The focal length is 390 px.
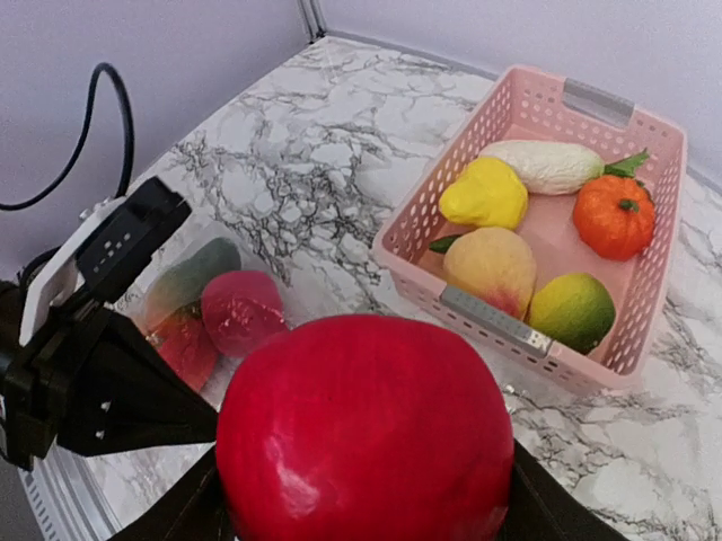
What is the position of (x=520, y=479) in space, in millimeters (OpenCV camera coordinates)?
(35, 44, 67)

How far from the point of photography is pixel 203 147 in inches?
21.20

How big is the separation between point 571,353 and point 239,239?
34.9 cm

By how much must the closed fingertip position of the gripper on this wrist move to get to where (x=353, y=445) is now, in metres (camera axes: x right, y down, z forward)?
(-0.002, -0.021, -0.033)

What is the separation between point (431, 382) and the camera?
71 mm

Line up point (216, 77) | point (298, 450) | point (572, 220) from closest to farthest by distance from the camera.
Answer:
point (298, 450)
point (572, 220)
point (216, 77)

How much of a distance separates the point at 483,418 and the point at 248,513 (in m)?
0.049

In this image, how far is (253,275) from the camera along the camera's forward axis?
1.080ft

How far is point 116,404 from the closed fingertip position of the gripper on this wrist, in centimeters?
13.3

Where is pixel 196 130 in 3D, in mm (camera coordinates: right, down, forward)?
(-252, -222, 568)

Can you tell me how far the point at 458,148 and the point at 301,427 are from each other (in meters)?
0.318

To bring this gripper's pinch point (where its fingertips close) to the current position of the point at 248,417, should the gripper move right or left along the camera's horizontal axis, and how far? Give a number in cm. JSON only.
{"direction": "left", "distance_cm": 2.2}

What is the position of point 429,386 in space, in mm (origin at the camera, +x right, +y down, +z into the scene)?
(14, 22, 70)

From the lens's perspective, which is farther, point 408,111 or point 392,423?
point 408,111

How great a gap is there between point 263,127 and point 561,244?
0.419m

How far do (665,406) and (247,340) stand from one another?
356 mm

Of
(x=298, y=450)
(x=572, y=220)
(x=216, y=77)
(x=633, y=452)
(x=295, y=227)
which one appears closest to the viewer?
(x=298, y=450)

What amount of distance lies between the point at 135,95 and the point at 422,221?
0.529m

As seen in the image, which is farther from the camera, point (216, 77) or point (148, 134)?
point (216, 77)

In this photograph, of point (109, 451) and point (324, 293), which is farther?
point (324, 293)

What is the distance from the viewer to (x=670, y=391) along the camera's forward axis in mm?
245

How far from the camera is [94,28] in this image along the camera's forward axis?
41.8 centimetres

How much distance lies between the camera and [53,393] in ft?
0.383

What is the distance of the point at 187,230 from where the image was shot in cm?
45.1

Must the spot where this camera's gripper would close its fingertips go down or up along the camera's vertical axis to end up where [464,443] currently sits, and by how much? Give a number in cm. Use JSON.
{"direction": "up", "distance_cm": 1.9}

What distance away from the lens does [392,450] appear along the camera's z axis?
0.199 ft

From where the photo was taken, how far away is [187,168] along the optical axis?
1.703 ft
